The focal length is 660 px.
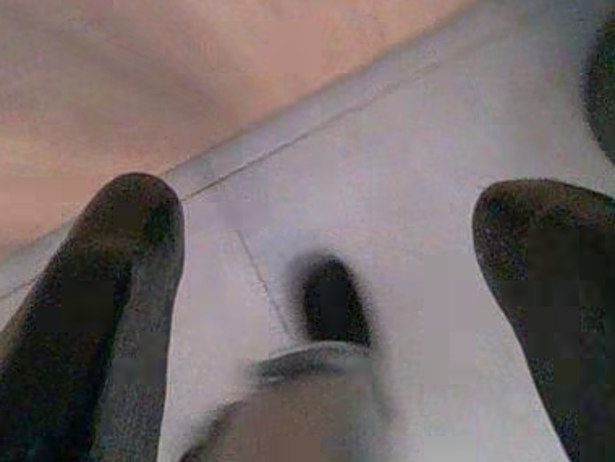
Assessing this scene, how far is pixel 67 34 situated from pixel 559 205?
228 mm

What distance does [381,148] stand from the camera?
643 millimetres

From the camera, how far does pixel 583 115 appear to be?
62.0 cm

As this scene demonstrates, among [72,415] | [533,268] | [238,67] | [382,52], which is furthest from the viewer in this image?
[382,52]

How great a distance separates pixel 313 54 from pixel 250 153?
0.208 m

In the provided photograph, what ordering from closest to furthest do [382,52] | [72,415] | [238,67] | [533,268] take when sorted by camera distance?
[72,415] → [533,268] → [238,67] → [382,52]

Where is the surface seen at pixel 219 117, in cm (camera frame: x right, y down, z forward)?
(-7.1, -9.3, 51.6)

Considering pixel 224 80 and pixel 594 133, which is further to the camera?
pixel 594 133

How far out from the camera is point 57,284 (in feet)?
0.224

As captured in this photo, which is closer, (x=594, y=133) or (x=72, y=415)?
(x=72, y=415)

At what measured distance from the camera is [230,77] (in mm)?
422

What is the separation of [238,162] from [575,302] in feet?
1.960

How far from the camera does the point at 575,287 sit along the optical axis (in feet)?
0.254

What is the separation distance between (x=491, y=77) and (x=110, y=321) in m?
0.615

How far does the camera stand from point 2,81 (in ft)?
0.882

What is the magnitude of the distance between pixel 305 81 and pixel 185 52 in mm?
210

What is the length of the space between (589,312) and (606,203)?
17 millimetres

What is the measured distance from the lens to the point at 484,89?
628mm

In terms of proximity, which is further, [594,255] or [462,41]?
[462,41]

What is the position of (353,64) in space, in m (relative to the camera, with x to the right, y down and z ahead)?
(0.041, -0.149, 0.571)

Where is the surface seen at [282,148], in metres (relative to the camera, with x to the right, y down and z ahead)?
(-0.026, -0.086, 0.656)

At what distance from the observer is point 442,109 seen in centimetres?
63.3

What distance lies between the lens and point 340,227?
0.654 meters
